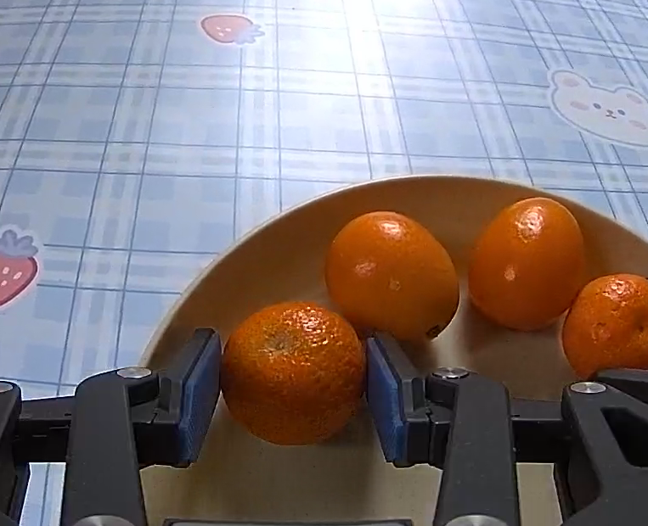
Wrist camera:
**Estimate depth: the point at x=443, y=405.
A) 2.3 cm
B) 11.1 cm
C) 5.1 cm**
B)

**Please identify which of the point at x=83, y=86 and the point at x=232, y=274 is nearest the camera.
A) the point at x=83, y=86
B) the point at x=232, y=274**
B)

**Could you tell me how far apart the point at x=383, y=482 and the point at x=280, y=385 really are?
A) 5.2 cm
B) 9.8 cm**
A)

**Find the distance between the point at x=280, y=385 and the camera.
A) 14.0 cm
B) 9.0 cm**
A)

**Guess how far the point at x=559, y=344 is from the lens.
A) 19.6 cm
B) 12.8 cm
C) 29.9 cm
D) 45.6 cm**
A)

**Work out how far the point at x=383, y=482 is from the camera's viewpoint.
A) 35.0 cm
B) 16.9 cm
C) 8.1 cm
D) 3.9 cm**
B)

